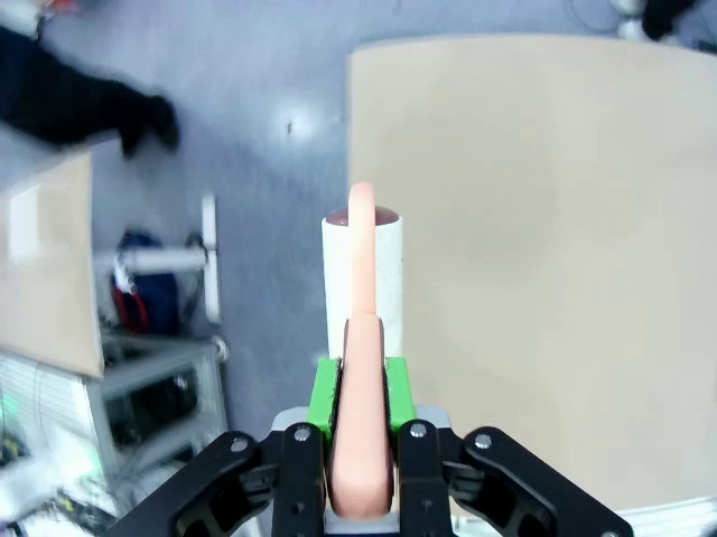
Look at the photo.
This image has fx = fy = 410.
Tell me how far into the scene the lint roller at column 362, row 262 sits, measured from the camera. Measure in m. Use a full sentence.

The distance from the camera to the lint roller at column 362, row 262 is 0.174 metres.

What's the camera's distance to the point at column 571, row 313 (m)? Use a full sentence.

The estimated depth of the point at column 571, row 313 from the camera is 0.406 metres.

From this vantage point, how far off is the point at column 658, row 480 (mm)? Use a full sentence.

From where the picture was taken, the point at column 658, row 480 is about 370 millimetres away.

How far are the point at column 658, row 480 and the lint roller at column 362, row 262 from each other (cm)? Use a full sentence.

The distance separating the point at column 658, row 480 and the lint roller at column 362, row 262 is roughly 50.8 centimetres.

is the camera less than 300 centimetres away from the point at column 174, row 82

Yes

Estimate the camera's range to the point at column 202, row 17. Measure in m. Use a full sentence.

The estimated depth of the point at column 202, row 17 from the camera is 1.540 metres.

